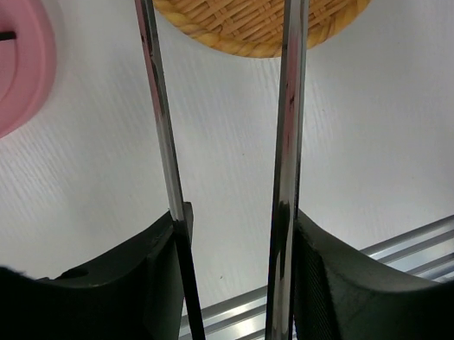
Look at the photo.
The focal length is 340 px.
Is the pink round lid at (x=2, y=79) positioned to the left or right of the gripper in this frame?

left

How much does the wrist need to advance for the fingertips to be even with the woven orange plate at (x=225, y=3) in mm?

125 mm

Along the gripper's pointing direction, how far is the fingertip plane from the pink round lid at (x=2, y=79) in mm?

78 mm

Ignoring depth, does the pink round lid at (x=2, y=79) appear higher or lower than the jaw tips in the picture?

higher

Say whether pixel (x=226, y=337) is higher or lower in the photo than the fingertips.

lower

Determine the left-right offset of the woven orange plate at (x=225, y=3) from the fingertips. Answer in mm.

left 7 mm

